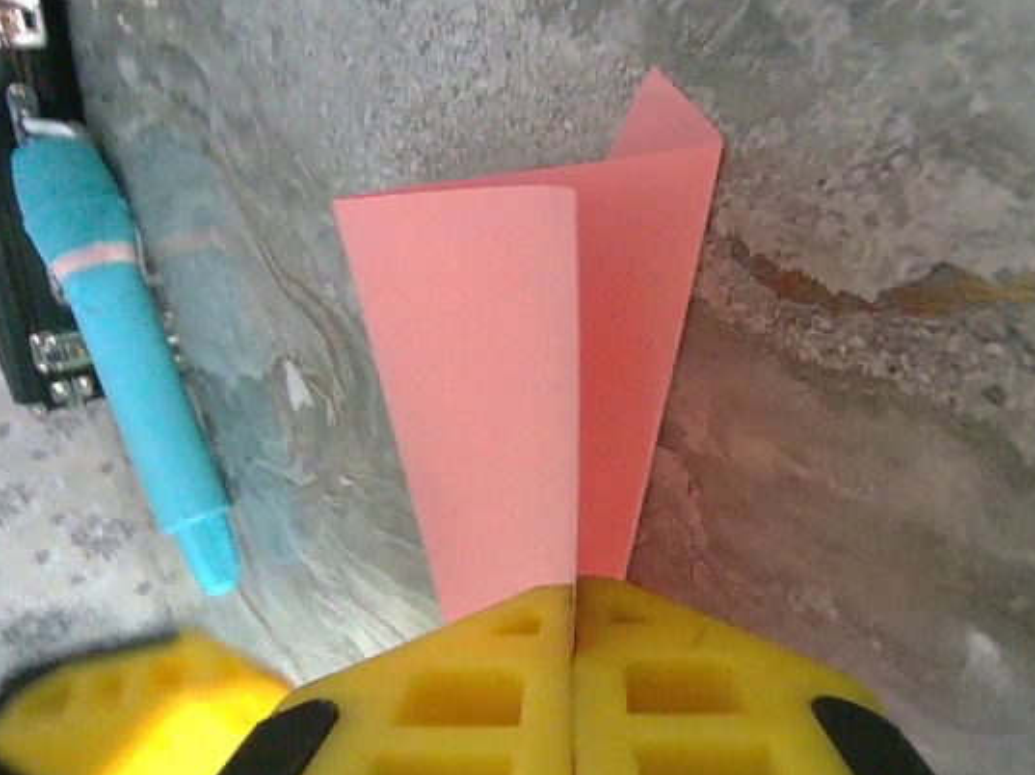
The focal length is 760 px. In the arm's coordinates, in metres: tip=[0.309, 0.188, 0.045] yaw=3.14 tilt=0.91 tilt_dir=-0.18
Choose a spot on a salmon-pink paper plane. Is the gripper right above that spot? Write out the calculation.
Salmon-pink paper plane: pixel (523, 295)
Spot straight below the gripper: (732, 533)
Gap right in the picture ≈ -0.042 m
Gap up in the picture ≈ 0.030 m
Picture right, in the arm's axes = (cos(yaw), sin(yaw)) = (cos(3.14), sin(3.14)) = (-1.000, 0.002)
Picture up, in the arm's axes = (-sin(yaw), cos(yaw)) = (-0.002, -1.000)
Move = gap right × picture right + gap up × picture up = -0.042 × (-1.000, 0.002) + 0.030 × (-0.002, -1.000) = (0.042, -0.030) m
New position = tip + move = (0.309, 0.188) + (0.042, -0.030) = (0.351, 0.158) m
Distance to move = √(0.042² + (-0.030)²) = 0.052 m
Lined up (within 0.02 m)? 0.052 ≥ 0.02, so no
